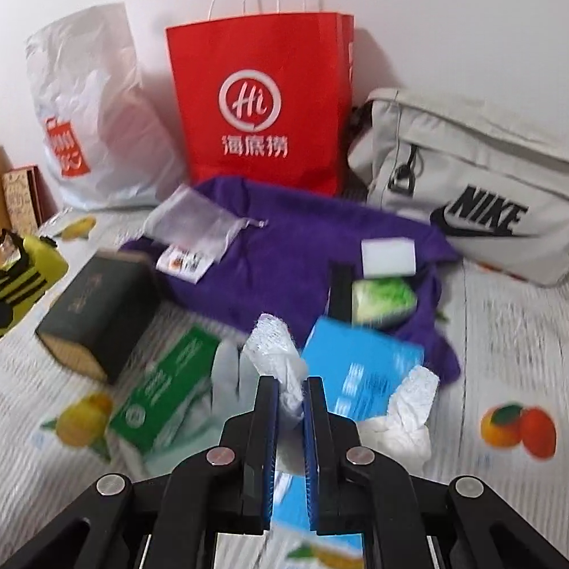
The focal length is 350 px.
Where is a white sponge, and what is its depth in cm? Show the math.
Pixel: (389, 257)
Opposite edges: (361, 259), (415, 256)
Span in pixels = √((415 − 361)² + (259 − 256)²) = 54 px
Physical span ≈ 5.2 cm
Depth = focal length × physical span / span in pixels = 350 × 5.2 / 54 = 33.7 cm
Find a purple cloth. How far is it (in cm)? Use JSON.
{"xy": [283, 251], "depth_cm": 41.5}
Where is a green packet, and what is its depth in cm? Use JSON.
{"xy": [163, 395], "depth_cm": 27.0}
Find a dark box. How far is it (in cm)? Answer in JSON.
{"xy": [99, 314], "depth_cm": 27.3}
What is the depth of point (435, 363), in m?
0.29
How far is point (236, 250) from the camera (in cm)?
40.8
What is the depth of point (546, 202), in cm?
32.0
